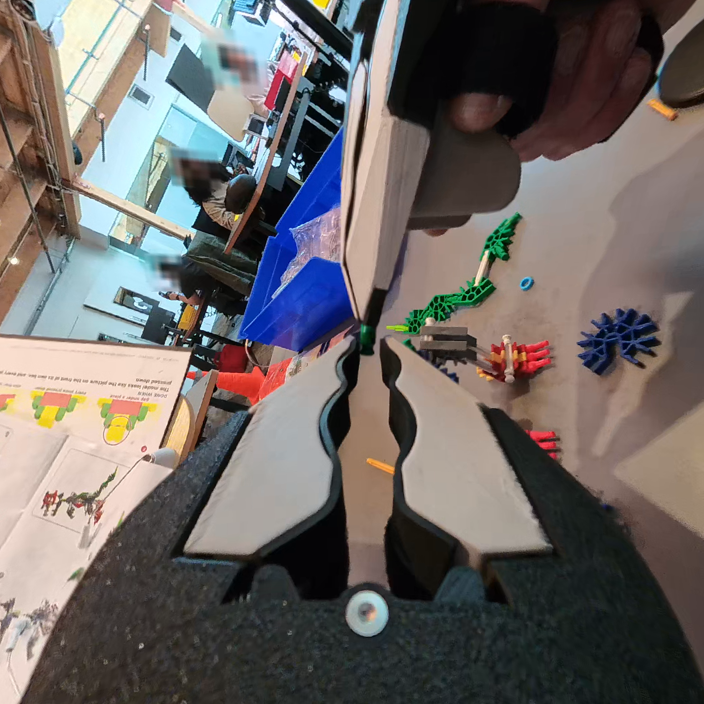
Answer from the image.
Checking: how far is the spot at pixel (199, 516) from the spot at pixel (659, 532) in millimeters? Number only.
187
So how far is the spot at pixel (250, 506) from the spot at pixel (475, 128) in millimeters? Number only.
126
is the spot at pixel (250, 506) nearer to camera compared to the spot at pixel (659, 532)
Yes
